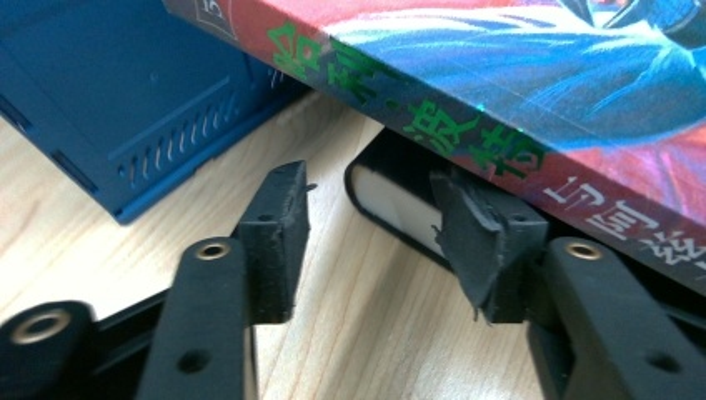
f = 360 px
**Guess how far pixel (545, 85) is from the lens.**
Around 7.7 centimeters.

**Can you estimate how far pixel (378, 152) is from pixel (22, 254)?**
Around 15.5 centimeters.

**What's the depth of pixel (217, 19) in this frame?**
Around 9.1 centimeters.

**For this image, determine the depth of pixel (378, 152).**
Around 13.5 centimeters.

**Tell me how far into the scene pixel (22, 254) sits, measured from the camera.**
Around 15.1 centimeters.

